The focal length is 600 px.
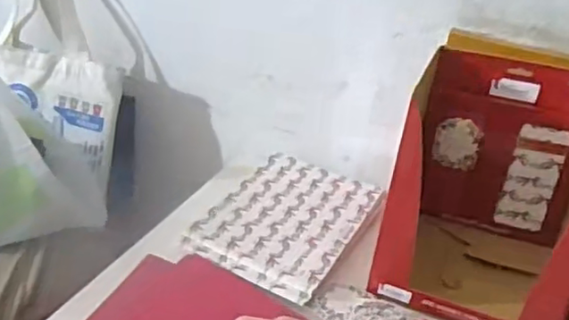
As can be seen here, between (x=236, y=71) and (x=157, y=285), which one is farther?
(x=236, y=71)

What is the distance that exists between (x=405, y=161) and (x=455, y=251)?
207mm

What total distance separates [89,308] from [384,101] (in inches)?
19.88

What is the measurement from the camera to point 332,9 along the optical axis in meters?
0.89

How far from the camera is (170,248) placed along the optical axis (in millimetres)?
704

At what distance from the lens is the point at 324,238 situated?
0.76 meters

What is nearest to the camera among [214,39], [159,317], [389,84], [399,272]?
[159,317]

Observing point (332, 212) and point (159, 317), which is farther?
point (332, 212)

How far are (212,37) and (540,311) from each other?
24.49 inches

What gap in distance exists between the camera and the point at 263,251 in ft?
2.34

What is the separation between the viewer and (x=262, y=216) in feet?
2.55

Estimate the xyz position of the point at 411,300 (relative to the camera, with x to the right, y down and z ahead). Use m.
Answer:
(0.143, 0.159, 0.690)

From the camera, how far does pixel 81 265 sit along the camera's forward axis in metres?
0.86

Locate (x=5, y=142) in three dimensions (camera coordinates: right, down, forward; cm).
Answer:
(-37.1, -2.3, 77.5)

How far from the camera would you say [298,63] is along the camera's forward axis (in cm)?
93.4

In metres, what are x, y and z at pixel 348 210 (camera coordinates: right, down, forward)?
(0.087, 0.069, 0.824)

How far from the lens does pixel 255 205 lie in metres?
0.80

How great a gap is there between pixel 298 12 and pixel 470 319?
0.50 m

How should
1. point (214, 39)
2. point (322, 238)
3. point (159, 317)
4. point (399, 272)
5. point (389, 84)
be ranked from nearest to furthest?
point (159, 317) → point (399, 272) → point (322, 238) → point (389, 84) → point (214, 39)

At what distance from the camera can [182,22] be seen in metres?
0.98

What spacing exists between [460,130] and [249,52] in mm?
351

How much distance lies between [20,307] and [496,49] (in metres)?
0.70
